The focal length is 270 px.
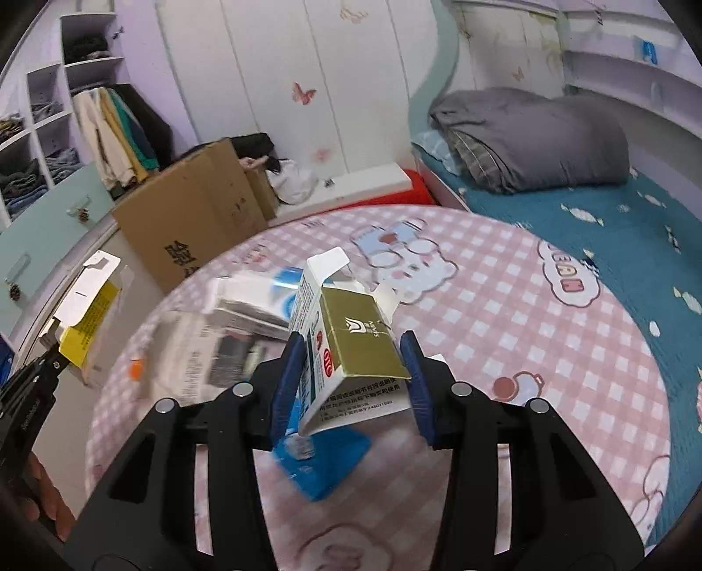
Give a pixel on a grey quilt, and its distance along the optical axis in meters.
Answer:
[535, 141], 0.685 meters

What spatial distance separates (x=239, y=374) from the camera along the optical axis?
0.185 m

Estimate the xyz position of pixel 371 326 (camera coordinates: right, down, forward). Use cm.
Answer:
(0.7, 2.2, 10.4)

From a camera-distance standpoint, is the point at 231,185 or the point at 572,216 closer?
the point at 572,216

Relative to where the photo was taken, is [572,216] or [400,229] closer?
[400,229]

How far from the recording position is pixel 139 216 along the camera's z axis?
0.697 meters

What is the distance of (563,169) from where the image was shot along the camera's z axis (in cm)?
70.0

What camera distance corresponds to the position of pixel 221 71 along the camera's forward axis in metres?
0.972

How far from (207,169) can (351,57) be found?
898mm

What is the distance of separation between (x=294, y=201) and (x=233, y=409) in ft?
4.116

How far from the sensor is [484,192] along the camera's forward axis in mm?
842

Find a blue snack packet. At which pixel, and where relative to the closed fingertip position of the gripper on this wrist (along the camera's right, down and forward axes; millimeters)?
(325, 457), offset (-17, 73, 1)

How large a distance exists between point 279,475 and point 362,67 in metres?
1.458

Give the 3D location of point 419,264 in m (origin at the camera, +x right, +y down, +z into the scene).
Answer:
(0.062, -0.006, 0.248)

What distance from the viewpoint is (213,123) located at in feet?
3.741

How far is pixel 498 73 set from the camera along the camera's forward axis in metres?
1.034

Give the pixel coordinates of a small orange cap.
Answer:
(137, 368)

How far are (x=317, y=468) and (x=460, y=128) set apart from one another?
42.83 inches

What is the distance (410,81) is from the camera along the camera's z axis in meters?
1.107

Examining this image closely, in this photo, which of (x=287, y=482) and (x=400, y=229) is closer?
(x=287, y=482)
